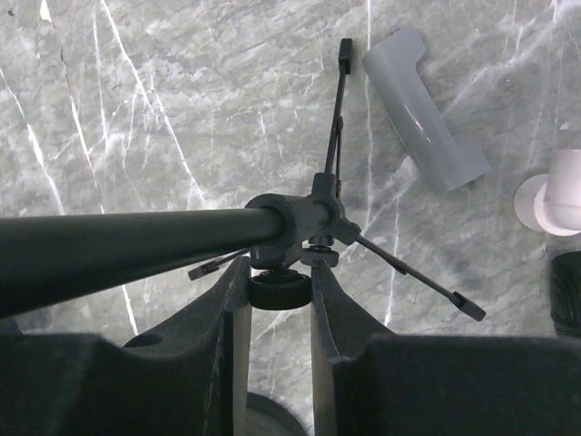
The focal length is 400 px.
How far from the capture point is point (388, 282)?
278 millimetres

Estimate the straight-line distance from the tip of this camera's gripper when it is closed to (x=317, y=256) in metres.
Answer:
0.07

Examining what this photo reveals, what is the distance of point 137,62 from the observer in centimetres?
29.0

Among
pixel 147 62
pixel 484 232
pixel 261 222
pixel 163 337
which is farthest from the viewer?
pixel 147 62

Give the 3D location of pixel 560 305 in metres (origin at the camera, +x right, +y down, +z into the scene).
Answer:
(0.170, 0.055, 0.243)

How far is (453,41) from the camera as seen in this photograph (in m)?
0.26

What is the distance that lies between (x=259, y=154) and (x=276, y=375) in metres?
0.17

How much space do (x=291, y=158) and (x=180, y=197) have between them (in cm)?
8.9

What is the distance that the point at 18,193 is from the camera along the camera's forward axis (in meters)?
0.32

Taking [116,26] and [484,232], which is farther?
[116,26]

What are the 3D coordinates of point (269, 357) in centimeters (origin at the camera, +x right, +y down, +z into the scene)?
(-1.6, 10.5, 29.7)

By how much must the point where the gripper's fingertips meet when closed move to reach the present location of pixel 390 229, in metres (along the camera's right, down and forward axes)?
(0.073, -0.010, 0.125)

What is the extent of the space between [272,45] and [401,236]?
0.528 feet

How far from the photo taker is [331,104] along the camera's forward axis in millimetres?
273

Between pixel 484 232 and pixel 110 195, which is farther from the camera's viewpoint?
pixel 110 195

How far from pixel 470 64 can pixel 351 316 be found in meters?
0.23

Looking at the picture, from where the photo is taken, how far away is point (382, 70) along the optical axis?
0.25 m

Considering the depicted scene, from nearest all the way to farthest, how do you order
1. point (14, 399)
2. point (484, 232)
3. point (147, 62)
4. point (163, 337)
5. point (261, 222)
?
point (14, 399)
point (163, 337)
point (261, 222)
point (484, 232)
point (147, 62)

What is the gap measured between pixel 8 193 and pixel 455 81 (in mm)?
347

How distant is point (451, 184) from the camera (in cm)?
25.0

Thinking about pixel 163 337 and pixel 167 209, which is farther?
pixel 167 209

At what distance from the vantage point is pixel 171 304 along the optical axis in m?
0.30

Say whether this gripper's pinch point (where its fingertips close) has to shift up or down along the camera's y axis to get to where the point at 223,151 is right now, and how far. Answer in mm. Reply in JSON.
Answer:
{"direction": "up", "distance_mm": 66}

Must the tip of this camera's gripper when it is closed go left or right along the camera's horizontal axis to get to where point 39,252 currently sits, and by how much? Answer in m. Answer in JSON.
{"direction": "left", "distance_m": 0.031}

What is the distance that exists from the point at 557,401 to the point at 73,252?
0.197 feet

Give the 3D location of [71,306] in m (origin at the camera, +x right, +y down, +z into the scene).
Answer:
(-0.176, 0.071, 0.318)

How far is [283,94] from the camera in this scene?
0.908 feet
